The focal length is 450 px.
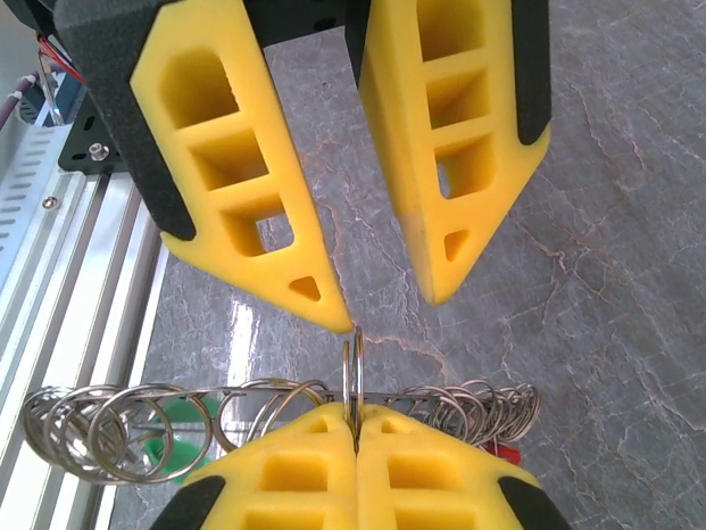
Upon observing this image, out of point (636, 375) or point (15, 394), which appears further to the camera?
point (15, 394)

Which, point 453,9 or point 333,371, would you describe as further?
point 333,371

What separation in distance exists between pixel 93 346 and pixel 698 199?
373 millimetres

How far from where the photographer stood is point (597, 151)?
11.32 inches

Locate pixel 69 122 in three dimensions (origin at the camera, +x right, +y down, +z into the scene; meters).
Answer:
(-0.235, -0.119, 0.369)

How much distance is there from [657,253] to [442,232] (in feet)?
0.749

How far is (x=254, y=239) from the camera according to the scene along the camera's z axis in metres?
0.087

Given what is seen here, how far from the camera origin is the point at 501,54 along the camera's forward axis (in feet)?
0.237

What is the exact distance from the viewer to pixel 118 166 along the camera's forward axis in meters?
0.329

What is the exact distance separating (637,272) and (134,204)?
1.070 feet

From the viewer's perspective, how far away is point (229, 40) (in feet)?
0.216

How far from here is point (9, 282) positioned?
295mm

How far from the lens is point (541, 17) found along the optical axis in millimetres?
71

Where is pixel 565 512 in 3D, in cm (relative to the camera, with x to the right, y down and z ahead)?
(9.5, 11.0, 19.5)

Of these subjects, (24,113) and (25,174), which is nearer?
(25,174)

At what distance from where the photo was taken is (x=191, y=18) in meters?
0.064

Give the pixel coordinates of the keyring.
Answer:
[356, 369]

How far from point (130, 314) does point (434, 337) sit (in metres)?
0.185
